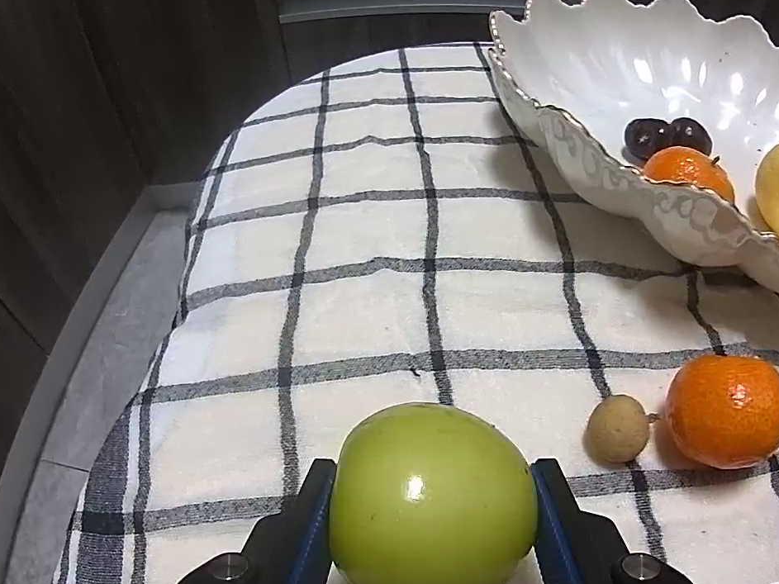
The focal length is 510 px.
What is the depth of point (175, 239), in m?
0.959
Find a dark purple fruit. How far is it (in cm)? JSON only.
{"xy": [643, 137], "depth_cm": 24.4}
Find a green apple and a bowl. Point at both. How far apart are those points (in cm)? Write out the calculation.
Green apple: pixel (432, 505), depth: about 9.0 cm
Bowl: pixel (593, 66), depth: about 30.0 cm
Difference across the image: about 24.6 cm
Depth difference = 30.0 - 9.0 = 21.0 cm
Distance = sqrt(difference across the image^2 + depth difference^2) = sqrt(24.6^2 + 21.0^2) = 32.3 cm
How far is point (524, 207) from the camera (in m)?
0.247
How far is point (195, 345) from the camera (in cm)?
20.1
